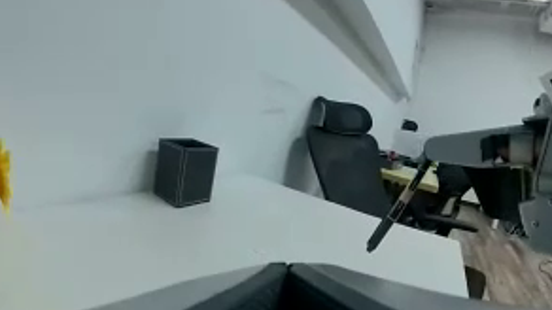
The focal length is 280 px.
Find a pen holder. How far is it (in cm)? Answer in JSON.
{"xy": [186, 171], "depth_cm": 50.9}
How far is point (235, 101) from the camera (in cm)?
76.6
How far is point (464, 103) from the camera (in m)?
4.586
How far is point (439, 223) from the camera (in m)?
1.181
